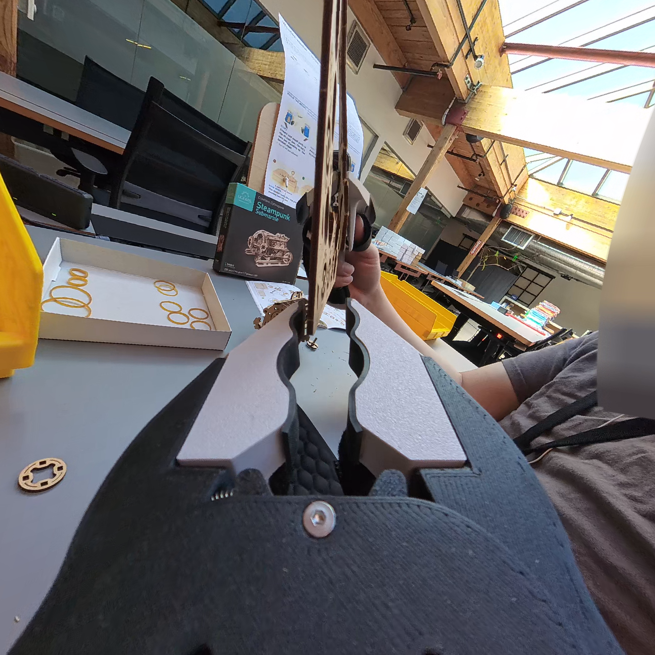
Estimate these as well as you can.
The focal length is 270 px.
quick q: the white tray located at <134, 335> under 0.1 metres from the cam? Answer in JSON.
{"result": false}
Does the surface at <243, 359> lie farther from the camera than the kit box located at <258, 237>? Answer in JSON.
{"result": false}
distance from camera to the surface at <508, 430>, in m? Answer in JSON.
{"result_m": 0.349}
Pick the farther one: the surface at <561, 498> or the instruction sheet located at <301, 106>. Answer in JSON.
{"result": "instruction sheet located at <301, 106>"}
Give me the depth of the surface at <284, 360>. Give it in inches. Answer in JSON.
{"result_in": 3.8}
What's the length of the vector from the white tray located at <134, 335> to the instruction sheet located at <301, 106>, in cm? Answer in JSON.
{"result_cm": 61.4}
